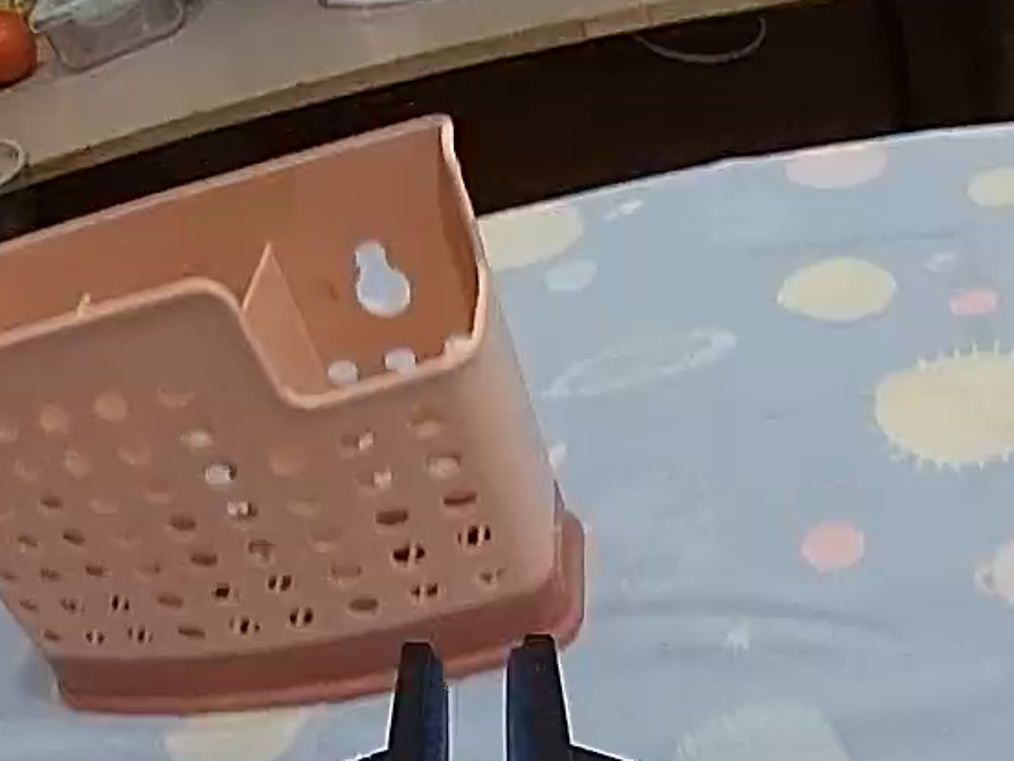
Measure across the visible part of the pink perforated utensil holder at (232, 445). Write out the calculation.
Physical span: about 16.0 cm
Edge pixels: (132, 205), (287, 703)
Span in pixels = sqrt((287 - 132)^2 + (703 - 205)^2) = 522 px
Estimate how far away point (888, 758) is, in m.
0.27
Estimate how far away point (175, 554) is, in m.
0.32
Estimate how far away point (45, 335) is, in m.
0.27
